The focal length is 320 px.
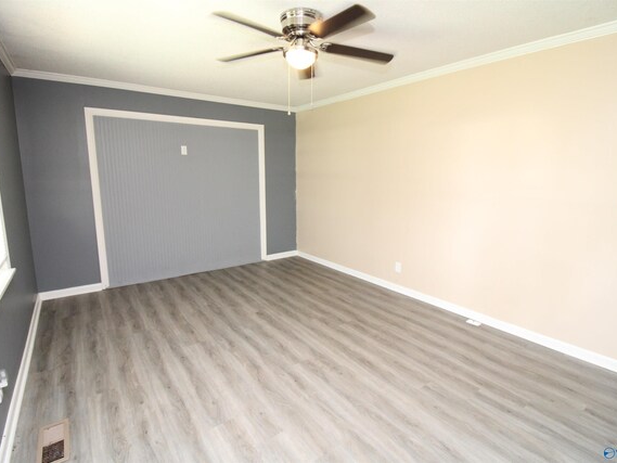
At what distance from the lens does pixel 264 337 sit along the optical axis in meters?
2.82

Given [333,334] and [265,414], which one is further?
[333,334]

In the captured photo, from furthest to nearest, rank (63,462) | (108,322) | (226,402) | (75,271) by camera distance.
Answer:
(75,271) → (108,322) → (226,402) → (63,462)

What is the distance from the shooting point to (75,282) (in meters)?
3.68

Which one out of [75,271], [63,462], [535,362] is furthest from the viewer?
[75,271]

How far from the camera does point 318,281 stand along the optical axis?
4.32 m

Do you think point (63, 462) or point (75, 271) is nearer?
point (63, 462)

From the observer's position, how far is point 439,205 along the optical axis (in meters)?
3.38

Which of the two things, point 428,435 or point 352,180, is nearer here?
point 428,435

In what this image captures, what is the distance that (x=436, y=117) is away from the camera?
130 inches

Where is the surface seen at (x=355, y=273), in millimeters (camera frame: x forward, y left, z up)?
(4503, -652, -594)

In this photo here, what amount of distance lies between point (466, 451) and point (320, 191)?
12.4 feet

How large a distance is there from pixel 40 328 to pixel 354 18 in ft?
11.7

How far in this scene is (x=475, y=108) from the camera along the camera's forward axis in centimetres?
300

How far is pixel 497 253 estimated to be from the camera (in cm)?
298

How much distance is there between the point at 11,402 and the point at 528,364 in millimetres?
3470

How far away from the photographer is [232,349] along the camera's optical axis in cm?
262

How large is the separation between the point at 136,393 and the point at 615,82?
12.7 ft

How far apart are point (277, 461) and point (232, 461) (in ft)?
0.74

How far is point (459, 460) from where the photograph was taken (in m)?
1.64

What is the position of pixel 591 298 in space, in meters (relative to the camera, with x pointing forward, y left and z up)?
(2.48, -2.15, -0.51)

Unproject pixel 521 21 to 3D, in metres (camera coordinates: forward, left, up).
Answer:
(2.18, -1.43, 1.42)

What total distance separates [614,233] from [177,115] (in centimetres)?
455
